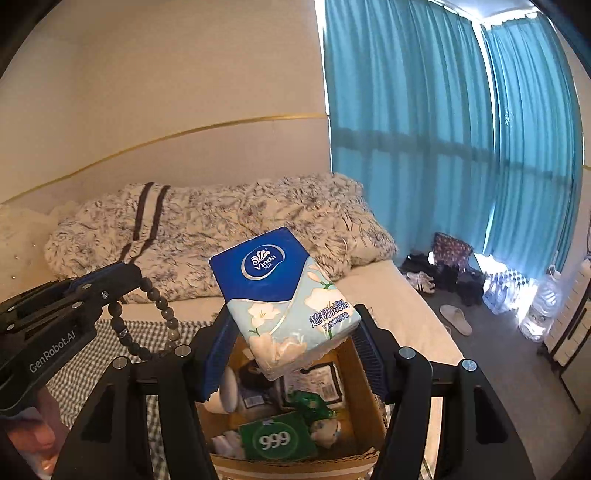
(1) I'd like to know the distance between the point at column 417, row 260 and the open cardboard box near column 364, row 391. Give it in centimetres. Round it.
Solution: Estimated: 174 cm.
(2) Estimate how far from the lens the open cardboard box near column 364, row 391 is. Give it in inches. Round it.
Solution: The camera is 10 in from the open cardboard box near column 364, row 391.
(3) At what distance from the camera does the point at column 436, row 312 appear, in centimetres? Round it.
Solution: Around 126 cm.
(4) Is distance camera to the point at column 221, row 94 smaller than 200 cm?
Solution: yes
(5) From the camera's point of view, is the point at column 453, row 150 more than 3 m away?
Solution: no
